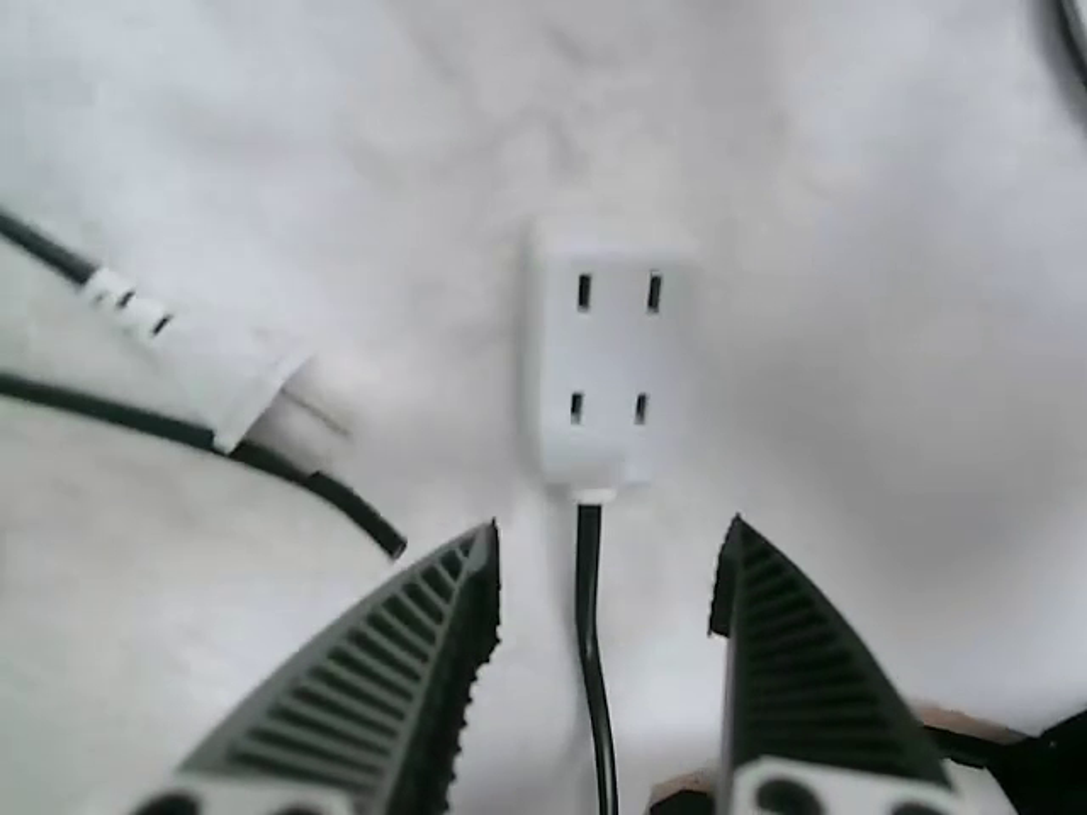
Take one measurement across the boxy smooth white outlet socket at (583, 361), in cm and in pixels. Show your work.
Real span ≈ 3.4 cm
Edge pixels: (527, 359), (688, 366)
Span in pixels = √((688 - 527)² + (366 - 359)²) = 161 px
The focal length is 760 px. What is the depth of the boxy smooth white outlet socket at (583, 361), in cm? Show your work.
Distance = focal length · real span / span in pixels = 760 · 3.4 / 161 = 16.0 cm
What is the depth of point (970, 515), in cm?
18.2
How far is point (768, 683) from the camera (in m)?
0.09
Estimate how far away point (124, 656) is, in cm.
19.3
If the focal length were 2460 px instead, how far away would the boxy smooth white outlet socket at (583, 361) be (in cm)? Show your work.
Distance = focal length · real span / span in pixels = 2460 · 3.4 / 161 = 52.0 cm
